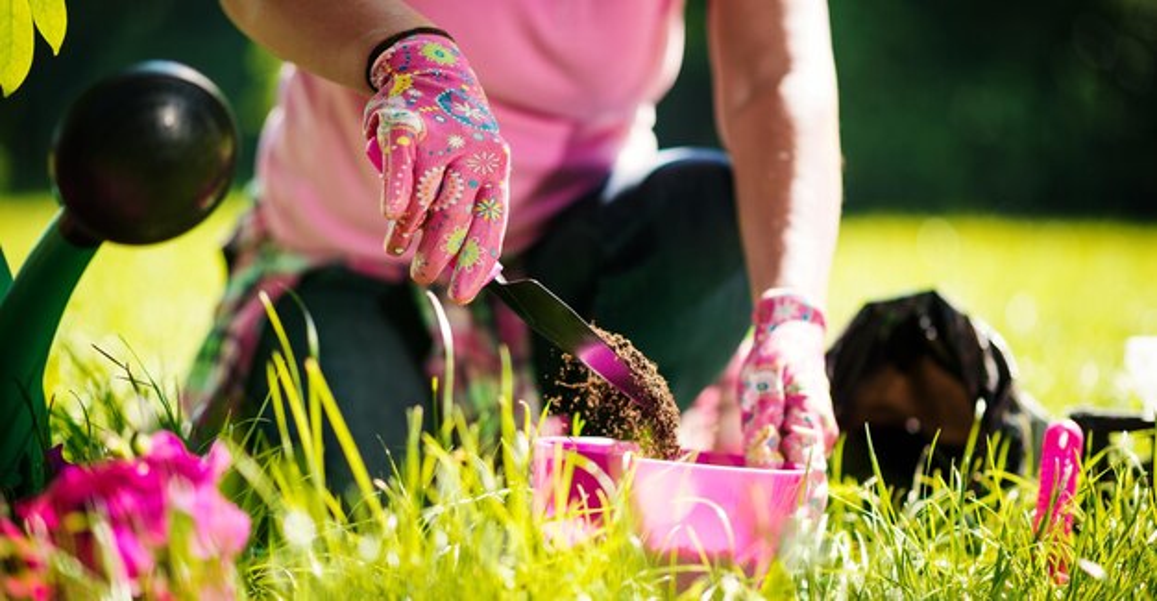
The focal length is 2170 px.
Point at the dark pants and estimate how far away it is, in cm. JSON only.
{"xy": [583, 261], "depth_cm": 194.3}
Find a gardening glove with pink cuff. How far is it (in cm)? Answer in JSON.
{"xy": [437, 161], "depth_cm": 139.3}
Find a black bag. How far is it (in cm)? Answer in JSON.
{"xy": [926, 391], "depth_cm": 192.0}
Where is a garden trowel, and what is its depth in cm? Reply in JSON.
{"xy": [566, 331], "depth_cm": 143.4}
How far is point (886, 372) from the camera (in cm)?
192.0
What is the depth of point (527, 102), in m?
1.96
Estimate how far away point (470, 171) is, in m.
1.41
